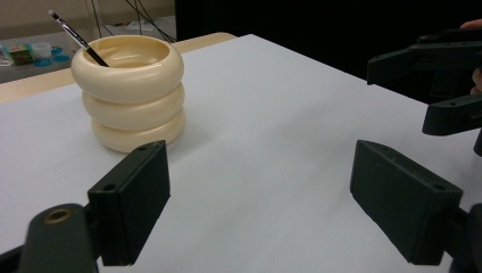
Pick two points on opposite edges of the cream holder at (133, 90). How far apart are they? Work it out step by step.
Actual size: about 9.3 cm
Edges: (83, 101), (180, 82)
Size in the image = sqrt((180 - 83)^2 + (101 - 82)^2) = 99 px
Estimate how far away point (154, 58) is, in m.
0.284
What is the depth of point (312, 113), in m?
0.373
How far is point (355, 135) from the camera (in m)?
0.343
